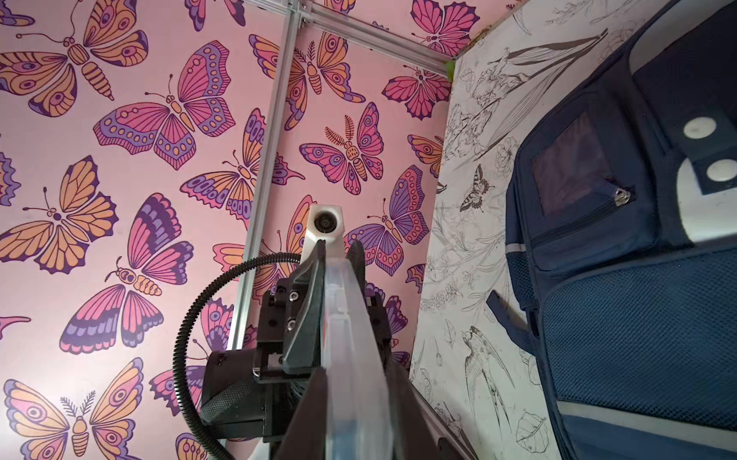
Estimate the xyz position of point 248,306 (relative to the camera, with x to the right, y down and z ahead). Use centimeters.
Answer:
(-25.4, 14.9, 60.3)

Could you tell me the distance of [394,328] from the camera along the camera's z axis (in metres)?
0.739

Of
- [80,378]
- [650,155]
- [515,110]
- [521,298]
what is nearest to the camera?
[650,155]

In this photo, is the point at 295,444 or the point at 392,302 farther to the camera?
the point at 392,302

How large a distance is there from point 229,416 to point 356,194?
1.684 feet

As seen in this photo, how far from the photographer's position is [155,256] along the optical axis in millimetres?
567

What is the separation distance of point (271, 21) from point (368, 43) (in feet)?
0.733

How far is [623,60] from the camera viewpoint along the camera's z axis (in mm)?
280

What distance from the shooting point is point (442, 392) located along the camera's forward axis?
55.9 centimetres

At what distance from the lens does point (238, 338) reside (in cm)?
60.1

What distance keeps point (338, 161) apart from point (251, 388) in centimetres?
51.4

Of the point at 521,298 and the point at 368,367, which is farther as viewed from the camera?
the point at 521,298

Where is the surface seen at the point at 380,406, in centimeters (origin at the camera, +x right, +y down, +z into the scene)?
(0.3, 4.1, 7.3)

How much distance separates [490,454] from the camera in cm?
44.0

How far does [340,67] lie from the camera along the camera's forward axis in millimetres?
668

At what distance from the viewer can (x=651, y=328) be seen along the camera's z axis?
0.716 ft

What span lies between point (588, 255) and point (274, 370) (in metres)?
0.272

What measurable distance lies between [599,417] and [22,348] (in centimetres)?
85.7

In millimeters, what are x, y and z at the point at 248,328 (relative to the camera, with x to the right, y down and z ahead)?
(-259, 195, 615)

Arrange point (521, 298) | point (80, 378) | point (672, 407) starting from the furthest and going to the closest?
point (80, 378) → point (521, 298) → point (672, 407)

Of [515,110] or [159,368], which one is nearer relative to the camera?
[515,110]

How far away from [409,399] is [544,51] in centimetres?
54.1

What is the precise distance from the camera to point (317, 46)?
649 mm
